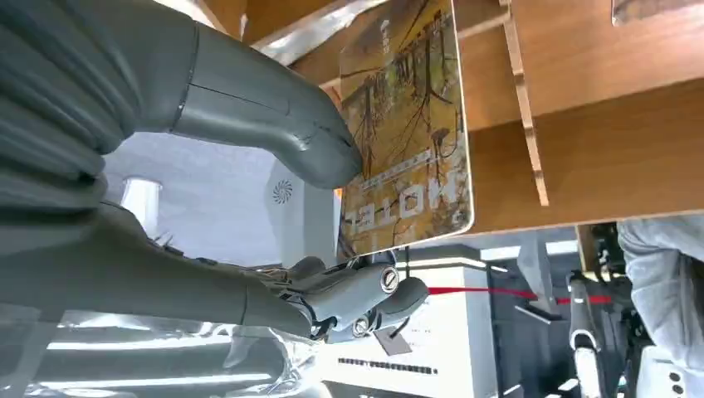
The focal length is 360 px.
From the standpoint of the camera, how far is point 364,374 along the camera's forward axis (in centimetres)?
581.5

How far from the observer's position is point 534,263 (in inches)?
130.31

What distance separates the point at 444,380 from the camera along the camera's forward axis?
5.05m

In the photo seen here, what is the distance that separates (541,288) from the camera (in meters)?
3.21

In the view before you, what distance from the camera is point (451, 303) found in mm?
5330

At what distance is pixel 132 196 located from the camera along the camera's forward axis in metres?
2.69

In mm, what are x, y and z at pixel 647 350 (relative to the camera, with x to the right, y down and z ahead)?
(1169, 592, 1412)

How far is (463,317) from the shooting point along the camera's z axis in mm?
5158

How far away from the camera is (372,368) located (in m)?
5.76

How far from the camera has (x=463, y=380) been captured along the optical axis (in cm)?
489.1
